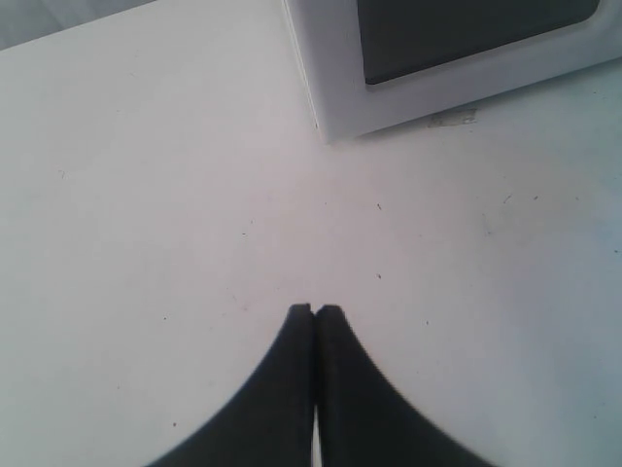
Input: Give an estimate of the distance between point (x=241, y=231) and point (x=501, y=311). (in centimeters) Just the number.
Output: 26.2
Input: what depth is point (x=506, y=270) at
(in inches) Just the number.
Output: 17.0
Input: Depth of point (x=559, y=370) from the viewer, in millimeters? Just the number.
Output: 383
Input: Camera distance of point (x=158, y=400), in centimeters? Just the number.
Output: 43.0
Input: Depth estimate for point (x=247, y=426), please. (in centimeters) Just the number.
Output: 6.8
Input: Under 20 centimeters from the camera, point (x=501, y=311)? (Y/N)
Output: N
